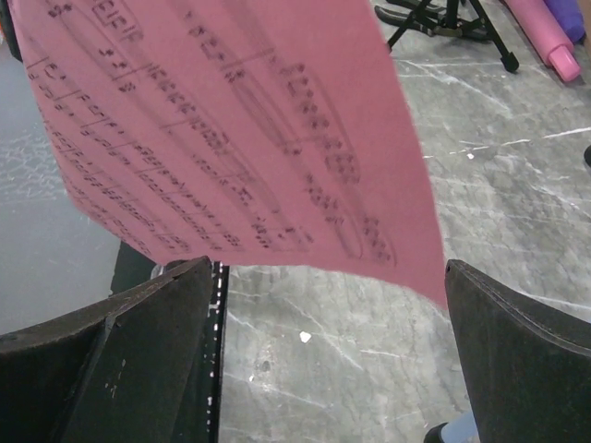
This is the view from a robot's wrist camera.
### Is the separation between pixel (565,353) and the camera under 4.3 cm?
no

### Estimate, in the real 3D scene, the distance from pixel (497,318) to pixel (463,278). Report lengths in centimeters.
around 2.9 cm

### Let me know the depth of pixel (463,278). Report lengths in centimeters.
around 12.2 cm

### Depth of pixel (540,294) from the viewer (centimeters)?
around 30.8 cm

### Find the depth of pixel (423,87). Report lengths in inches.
around 18.3 in

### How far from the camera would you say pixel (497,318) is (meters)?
around 0.094 m

